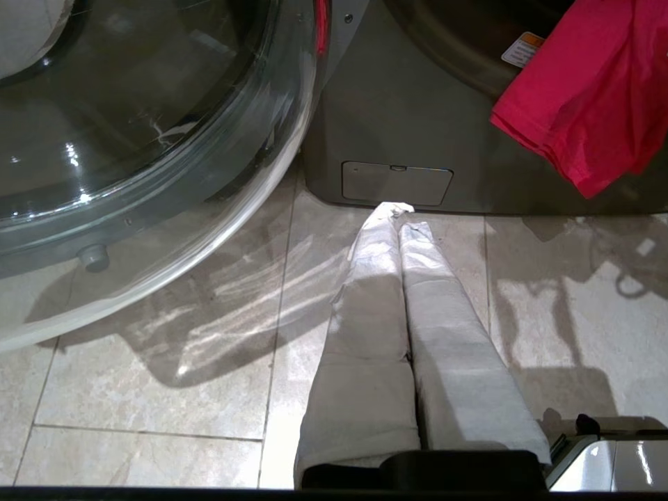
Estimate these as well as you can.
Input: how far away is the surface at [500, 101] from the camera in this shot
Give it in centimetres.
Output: Somewhere near 47.1 centimetres.
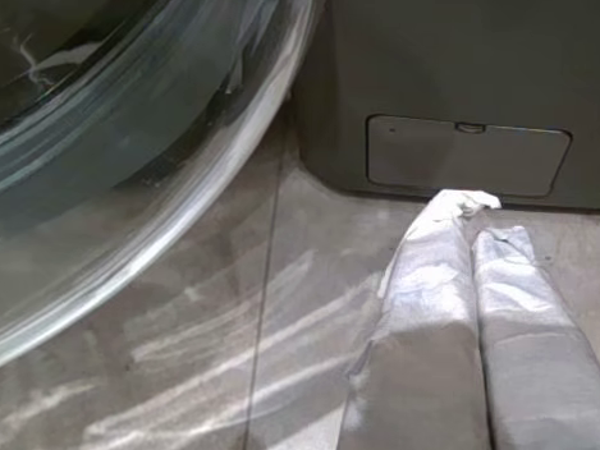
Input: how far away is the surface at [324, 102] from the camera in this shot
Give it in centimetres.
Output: Somewhere near 65.0 centimetres.
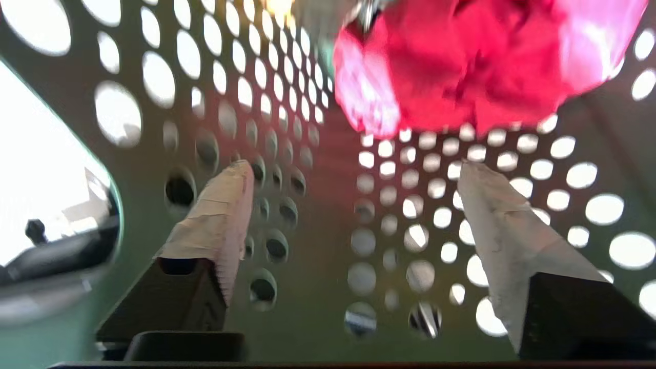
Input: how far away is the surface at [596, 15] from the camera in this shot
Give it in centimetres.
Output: Somewhere near 19.2 centimetres.
